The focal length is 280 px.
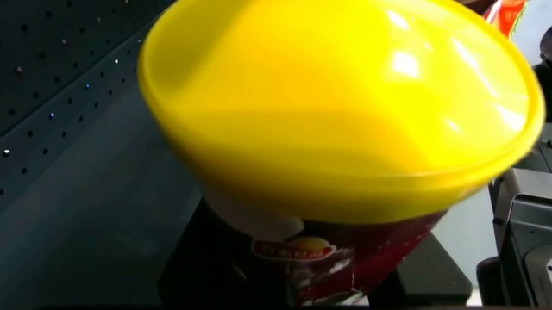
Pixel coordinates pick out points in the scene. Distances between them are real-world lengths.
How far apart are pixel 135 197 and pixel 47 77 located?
0.457 feet

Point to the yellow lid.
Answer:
[346,102]

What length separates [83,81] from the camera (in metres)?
0.295

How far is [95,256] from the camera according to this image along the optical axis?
0.749ft

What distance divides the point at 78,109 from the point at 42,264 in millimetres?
159

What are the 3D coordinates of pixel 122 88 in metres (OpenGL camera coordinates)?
(-0.191, 0.094, -0.350)

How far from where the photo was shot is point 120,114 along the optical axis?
32.7cm

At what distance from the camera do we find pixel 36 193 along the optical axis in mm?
257

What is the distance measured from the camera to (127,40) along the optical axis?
13.41 inches

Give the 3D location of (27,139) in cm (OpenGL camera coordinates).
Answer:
(-22.6, 2.2, -25.3)

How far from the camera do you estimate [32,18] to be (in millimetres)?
236

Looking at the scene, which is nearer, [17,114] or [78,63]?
[17,114]

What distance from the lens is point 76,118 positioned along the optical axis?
29.5cm

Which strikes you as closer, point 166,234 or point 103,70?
point 166,234

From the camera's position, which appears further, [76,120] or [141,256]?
[76,120]

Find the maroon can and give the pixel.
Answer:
(332,257)

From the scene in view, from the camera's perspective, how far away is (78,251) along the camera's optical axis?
229 mm

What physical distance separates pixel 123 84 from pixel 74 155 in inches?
4.37
